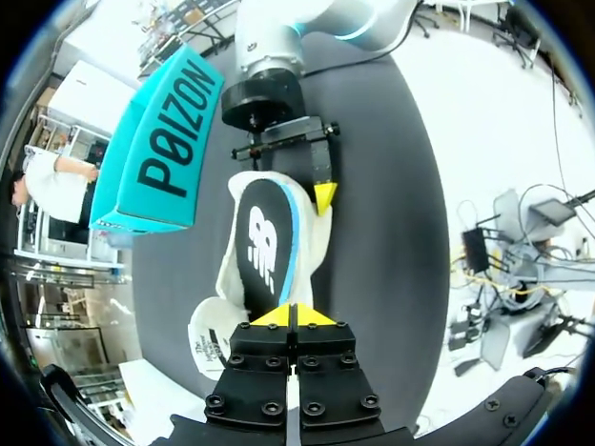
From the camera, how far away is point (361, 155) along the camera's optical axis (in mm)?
244

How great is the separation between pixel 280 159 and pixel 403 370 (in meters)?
0.34

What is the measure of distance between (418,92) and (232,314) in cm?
148.8

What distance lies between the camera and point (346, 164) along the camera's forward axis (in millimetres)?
250

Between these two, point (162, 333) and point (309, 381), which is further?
point (162, 333)

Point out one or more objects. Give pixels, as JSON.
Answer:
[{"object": "shoe", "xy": [314, 243]}, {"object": "black insole", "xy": [262, 247]}]

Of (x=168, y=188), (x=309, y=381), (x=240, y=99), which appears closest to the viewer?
(x=309, y=381)

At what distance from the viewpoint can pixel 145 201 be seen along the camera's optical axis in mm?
243

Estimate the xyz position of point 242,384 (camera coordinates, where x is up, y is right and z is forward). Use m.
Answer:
(-0.057, -0.019, 0.053)

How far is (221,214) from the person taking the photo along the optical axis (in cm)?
31.3

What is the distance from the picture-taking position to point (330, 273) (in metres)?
0.23

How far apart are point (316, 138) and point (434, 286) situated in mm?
216

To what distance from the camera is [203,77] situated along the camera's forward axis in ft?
1.09

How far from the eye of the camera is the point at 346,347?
0.07 metres

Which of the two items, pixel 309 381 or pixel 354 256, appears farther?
pixel 354 256

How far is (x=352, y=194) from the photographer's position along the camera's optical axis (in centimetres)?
24.1

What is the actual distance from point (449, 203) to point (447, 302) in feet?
2.62

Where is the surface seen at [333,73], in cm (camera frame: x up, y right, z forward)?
(26.7, 6.4, 28.4)
